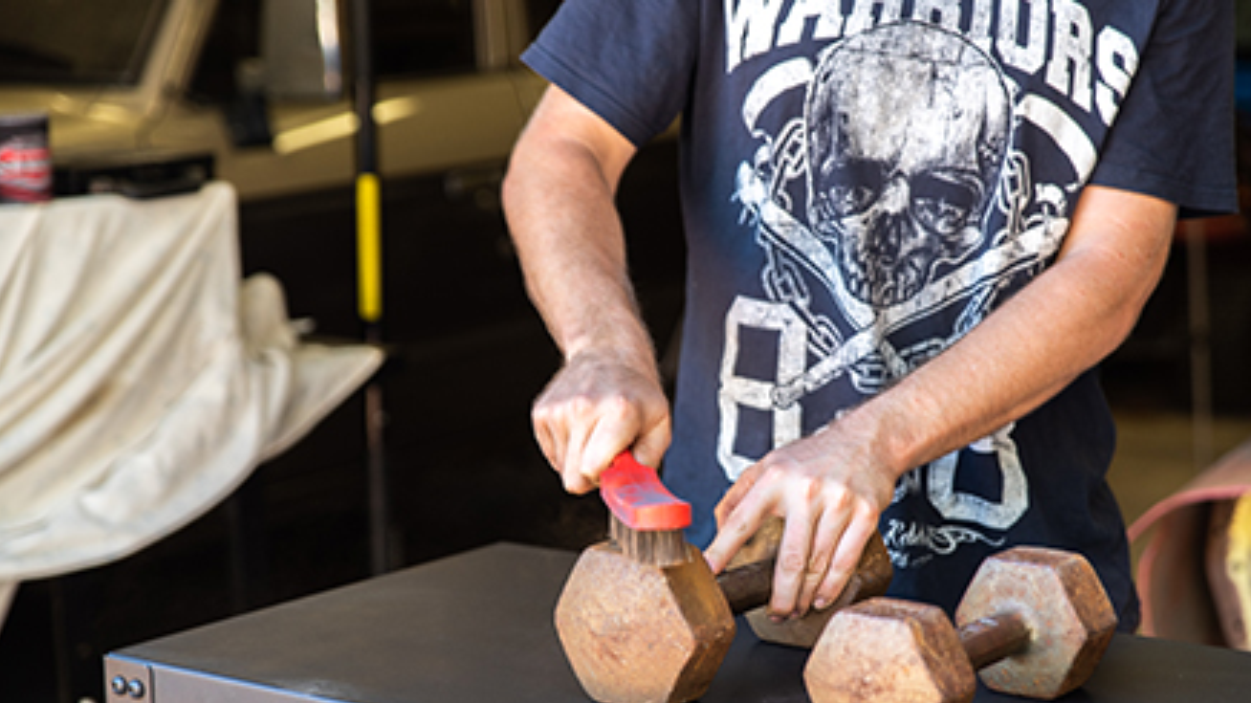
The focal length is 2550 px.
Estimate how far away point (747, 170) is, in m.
2.306
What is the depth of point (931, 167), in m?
2.266
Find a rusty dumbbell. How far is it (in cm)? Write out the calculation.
Location: (678, 618)
Edge pixels: (563, 644), (890, 572)
Span in pixels = sqrt((890 - 563)^2 + (644 - 572)^2) = 335 px
True span ≈ 24.0 cm
Depth = focal length * true span / span in pixels = 2550 * 24.0 / 335 = 182.7 cm
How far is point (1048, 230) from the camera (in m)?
2.251
